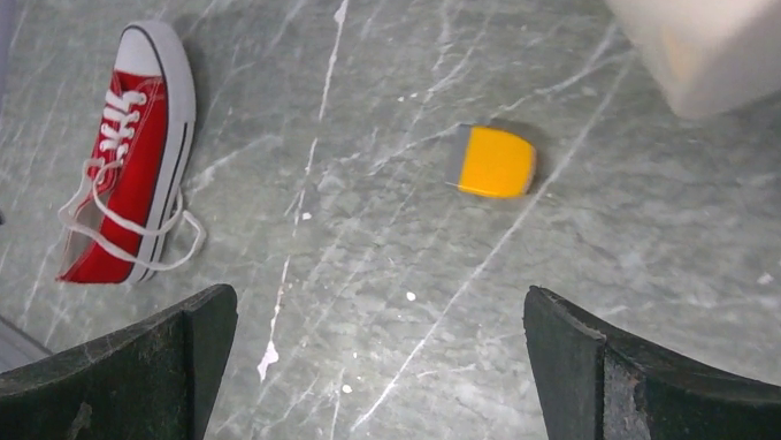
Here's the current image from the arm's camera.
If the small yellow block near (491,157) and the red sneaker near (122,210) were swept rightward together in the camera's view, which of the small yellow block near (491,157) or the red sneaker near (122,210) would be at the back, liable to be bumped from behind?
the red sneaker

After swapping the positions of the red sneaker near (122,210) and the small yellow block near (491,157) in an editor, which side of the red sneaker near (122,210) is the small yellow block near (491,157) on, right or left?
left

